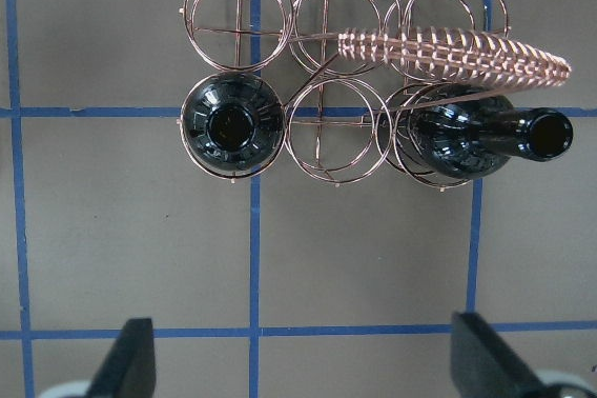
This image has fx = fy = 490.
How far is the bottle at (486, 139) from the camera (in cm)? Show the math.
Real size ≈ 5.4 cm
Endpoints: (481, 99), (491, 173)
Size in the image = sqrt((491 - 481)^2 + (173 - 99)^2) = 75 px
Depth = focal length * real size / size in the image = 490 * 5.4 / 75 = 35.3 cm
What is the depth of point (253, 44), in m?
0.50
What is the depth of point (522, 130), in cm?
26.3
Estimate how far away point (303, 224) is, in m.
0.52
